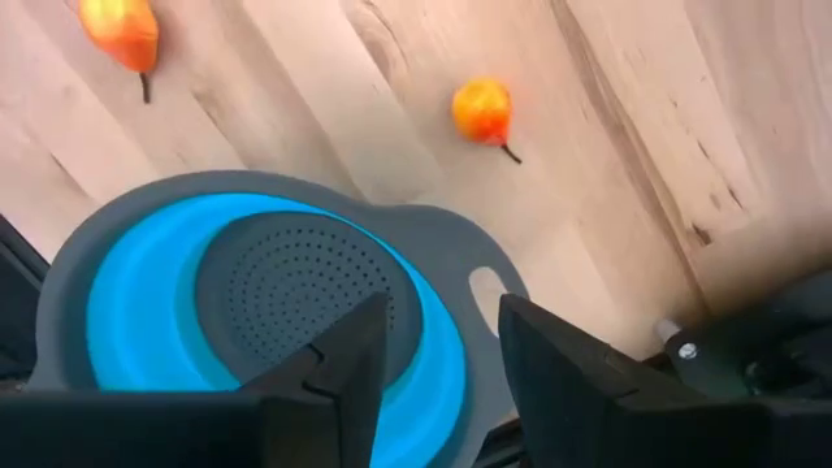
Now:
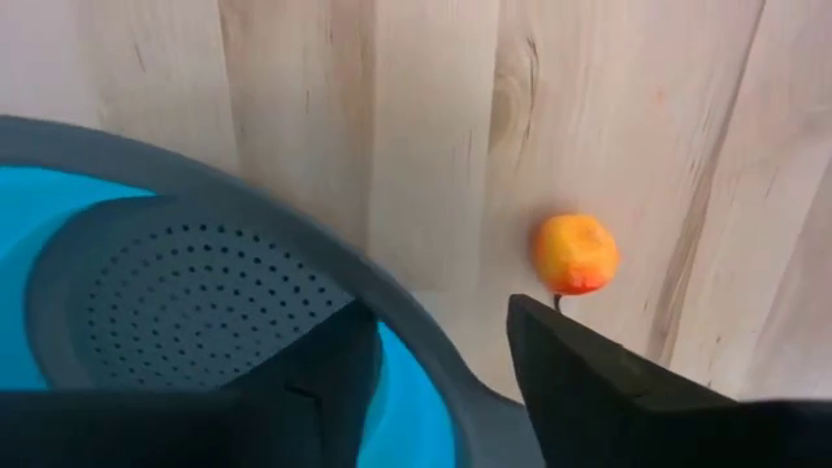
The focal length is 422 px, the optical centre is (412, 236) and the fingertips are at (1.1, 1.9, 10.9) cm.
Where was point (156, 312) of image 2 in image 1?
[265, 294]
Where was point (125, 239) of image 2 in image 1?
[244, 249]
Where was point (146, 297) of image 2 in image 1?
[261, 284]
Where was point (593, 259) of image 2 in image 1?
[483, 101]
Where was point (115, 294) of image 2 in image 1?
[243, 284]
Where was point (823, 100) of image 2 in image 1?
out of view
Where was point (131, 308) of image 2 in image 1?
[253, 293]
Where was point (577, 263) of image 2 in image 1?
[476, 111]
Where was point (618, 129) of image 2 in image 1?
[460, 8]
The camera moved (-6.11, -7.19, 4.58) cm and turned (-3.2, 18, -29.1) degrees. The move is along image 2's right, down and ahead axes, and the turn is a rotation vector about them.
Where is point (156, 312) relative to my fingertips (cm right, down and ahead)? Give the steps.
In image 1: (265, 294)
Lens distortion: small
Without the rotation = (265, 294) rotated by (3.2, -18, 29.1) degrees = (92, 149)
Parallax in y = 149 − 312 = -163 px
Pixels from centre = 149 − 236 = -87 px
Depth = (focal length × move down − pixels from centre × move ahead) ÷ parallax = (422 × (-7.19) − (-87) × 4.58) ÷ (-163) = (-3034.18 − (-398.46)) ÷ (-163) = -2635.72 ÷ (-163) = 16.2 cm
Right of the camera = (x − centre x) × depth ÷ focal length = (156 − 412) × 16.2 ÷ 422 = -9.8 cm
Down from the camera = (y − centre y) × depth ÷ focal length = (312 − 236) × 16.2 ÷ 422 = 2.9 cm
From the fingertips = (right, down, depth) − fingertips = (-9.8, 2.9, 16.2) − (1.1, 1.9, 10.9) = (-10.9, 1.0, 5.3) cm
Would the fingertips close on that exact spot? no
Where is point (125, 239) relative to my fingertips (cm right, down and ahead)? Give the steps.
In image 1: (244, 249)
Lens distortion: small
Without the rotation = (244, 249) rotated by (3.2, -18, 29.1) degrees = (92, 88)
Parallax in y = 88 − 239 = -151 px
Pixels from centre = 88 − 236 = -148 px
Depth = (focal length × move down − pixels from centre × move ahead) ÷ parallax = (422 × (-7.19) − (-148) × 4.58) ÷ (-151) = (-3034.18 − (-677.84)) ÷ (-151) = -2356.34 ÷ (-151) = 15.6 cm
Right of the camera = (x − centre x) × depth ÷ focal length = (125 − 412) × 15.6 ÷ 422 = -10.6 cm
Down from the camera = (y − centre y) × depth ÷ focal length = (239 − 236) × 15.6 ÷ 422 = 0.1 cm
From the fingertips = (right, down, depth) − fingertips = (-10.6, 0.1, 15.6) − (1.1, 1.9, 10.9) = (-11.7, -1.8, 4.7) cm
Would the fingertips close on that exact spot? no
